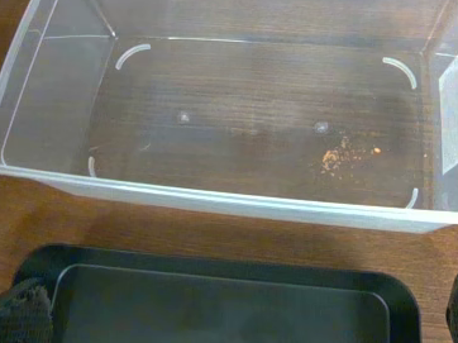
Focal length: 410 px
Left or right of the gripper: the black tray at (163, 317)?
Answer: left
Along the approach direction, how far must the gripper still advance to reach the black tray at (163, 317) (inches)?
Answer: about 5.7 in
